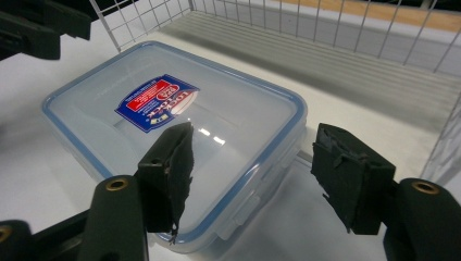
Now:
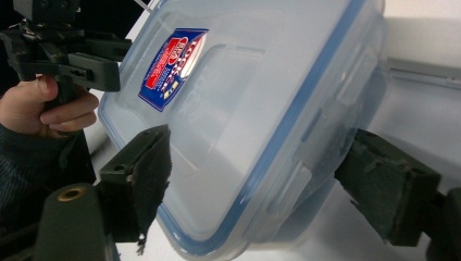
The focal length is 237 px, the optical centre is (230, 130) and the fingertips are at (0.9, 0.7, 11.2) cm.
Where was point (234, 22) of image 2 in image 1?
[217, 93]
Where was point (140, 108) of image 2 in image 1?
[117, 122]
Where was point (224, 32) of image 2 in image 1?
[208, 96]
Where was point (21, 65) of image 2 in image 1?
out of view
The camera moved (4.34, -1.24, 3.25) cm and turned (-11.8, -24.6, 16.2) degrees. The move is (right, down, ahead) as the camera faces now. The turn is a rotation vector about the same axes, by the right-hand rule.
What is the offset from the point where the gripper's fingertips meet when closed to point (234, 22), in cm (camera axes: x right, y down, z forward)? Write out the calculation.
Same point in image 1: (217, 93)
Lens distortion: small
Without the rotation = (217, 93) rotated by (11.8, 24.6, -16.2) degrees = (305, 27)
Disparity in x = 305 - 234 = 71 px
Pixels from centre = 305 - 230 = 75 px
Depth = (focal length × move right - pixels from centre × move ahead) / disparity = (237 × 4.34 - 75 × 3.25) / 71 = (1028.58 - 243.75) / 71 = 784.83 / 71 = 11.1 cm
Right of the camera = (x - centre x) × depth / focal length = (234 - 230) × 11.1 / 237 = 0.2 cm
Down from the camera = (y - centre y) × depth / focal length = (22 - 130) × 11.1 / 237 = -5.1 cm
From the fingertips = (right, down, depth) - fingertips = (0.2, -5.1, 11.1) - (0.9, 0.7, 11.2) = (-0.7, -5.8, -0.1) cm
Would the fingertips close on that exact spot? no
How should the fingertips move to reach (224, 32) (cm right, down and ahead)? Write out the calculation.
Same point in image 1: (208, 96)
Lens distortion: small
Without the rotation = (208, 96) rotated by (11.8, 24.6, -16.2) degrees = (296, 34)
Disparity in x = 296 - 224 = 72 px
Pixels from centre = 296 - 230 = 66 px
Depth = (focal length × move right - pixels from centre × move ahead) / disparity = (237 × 4.34 - 66 × 3.25) / 72 = (1028.58 - 214.5) / 72 = 814.08 / 72 = 11.3 cm
Right of the camera = (x - centre x) × depth / focal length = (224 - 230) × 11.3 / 237 = -0.3 cm
Down from the camera = (y - centre y) × depth / focal length = (32 - 130) × 11.3 / 237 = -4.7 cm
From the fingertips = (right, down, depth) - fingertips = (-0.3, -4.7, 11.3) - (0.9, 0.7, 11.2) = (-1.2, -5.4, 0.1) cm
Would the fingertips close on that exact spot? no
